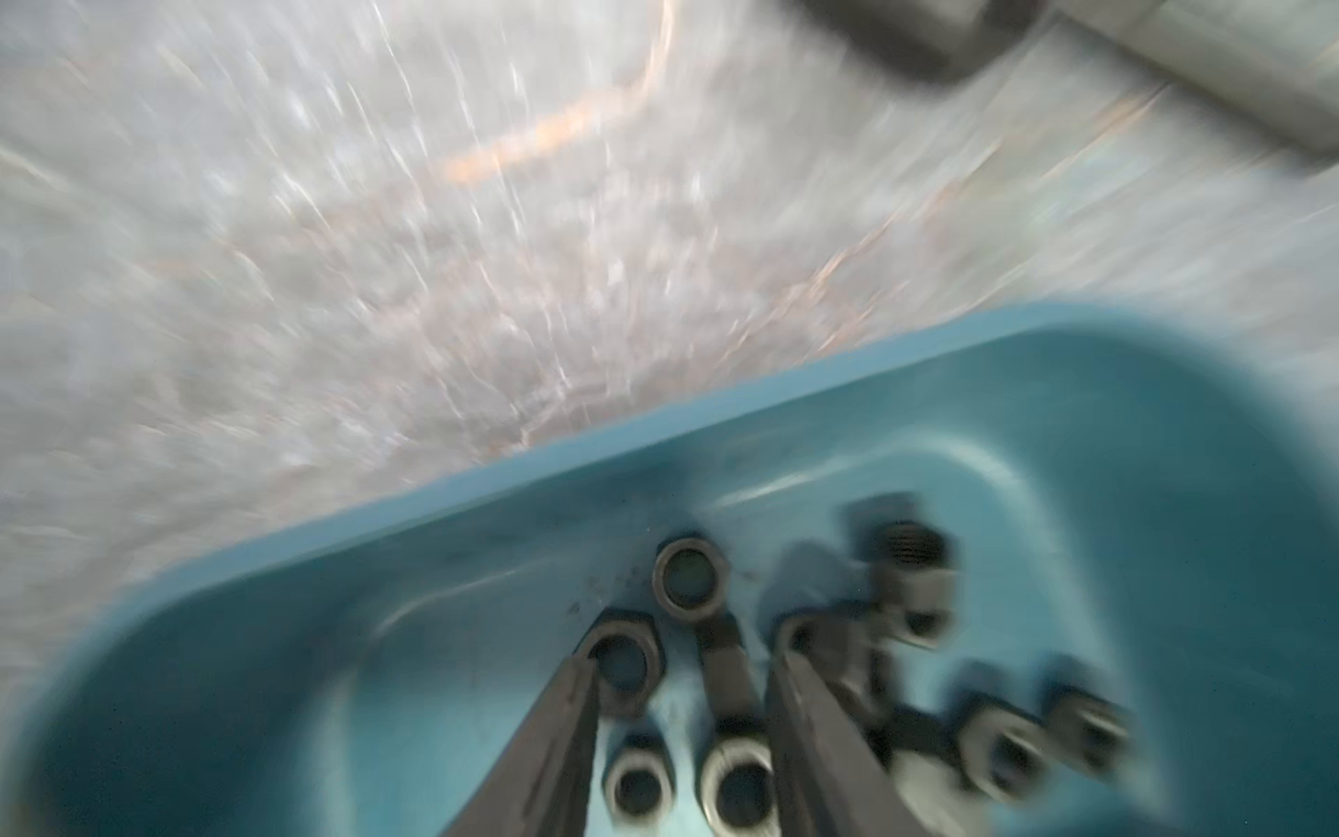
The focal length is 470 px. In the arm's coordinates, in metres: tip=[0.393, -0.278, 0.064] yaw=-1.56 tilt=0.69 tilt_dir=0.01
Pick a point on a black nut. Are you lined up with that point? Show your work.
Black nut: pixel (1085, 725)
Going straight down, the gripper lands at: (675, 632)
Offset right in the picture ≈ 0.108 m
Offset up in the picture ≈ -0.020 m
Picture right, in the arm's axes = (cos(yaw), sin(yaw)) = (cos(-1.56), sin(-1.56)) = (0.011, -1.000)
Picture up, in the arm's axes = (-sin(yaw), cos(yaw)) = (1.000, 0.011)
Move = offset right * picture right + offset up * picture up = 0.108 * (0.011, -1.000) + (-0.020) * (1.000, 0.011) = (-0.019, -0.108) m
New position = tip + move = (0.393, -0.278) + (-0.019, -0.108) = (0.374, -0.386) m
Distance to move = sqrt((-0.019)^2 + (-0.108)^2) = 0.110 m
Lined up (within 0.02 m)? 0.110 >= 0.02, so no
